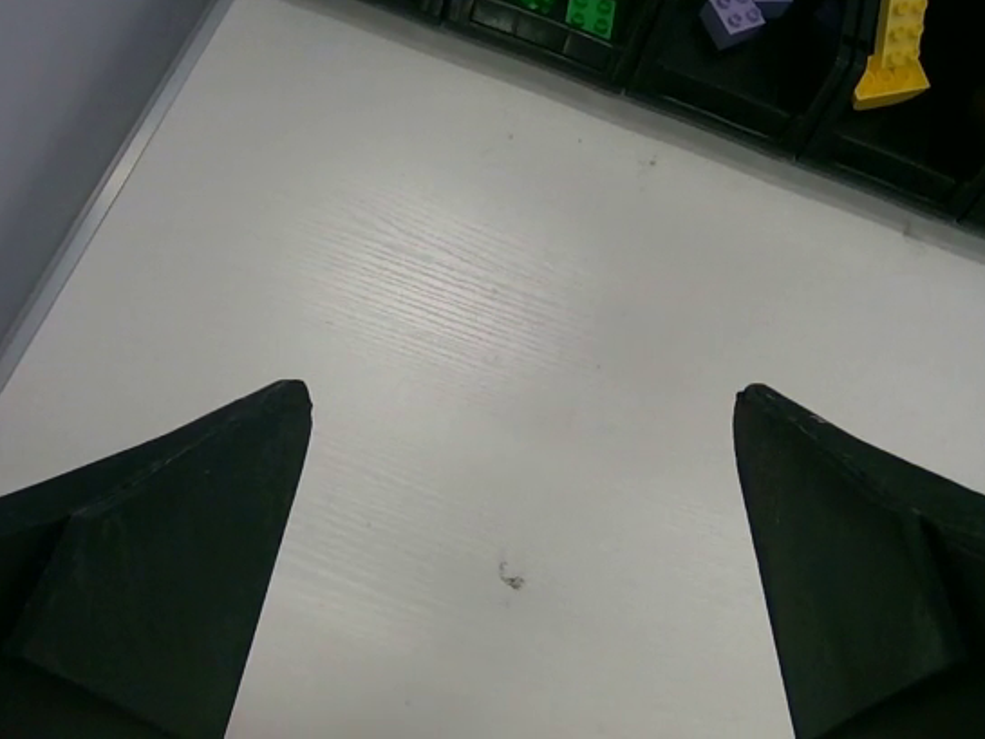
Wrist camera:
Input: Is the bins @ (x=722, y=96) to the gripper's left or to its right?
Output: right
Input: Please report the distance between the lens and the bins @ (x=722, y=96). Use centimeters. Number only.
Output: 44.4
